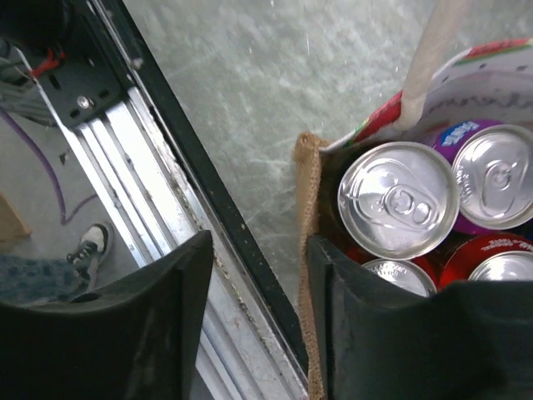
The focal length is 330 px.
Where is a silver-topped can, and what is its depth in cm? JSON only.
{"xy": [398, 192], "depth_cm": 14.4}
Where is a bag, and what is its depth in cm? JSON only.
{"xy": [485, 82], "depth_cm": 18.0}
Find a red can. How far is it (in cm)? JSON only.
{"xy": [460, 257], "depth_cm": 18.5}
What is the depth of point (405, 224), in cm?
14.6
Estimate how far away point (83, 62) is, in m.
0.30
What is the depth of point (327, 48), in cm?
28.4
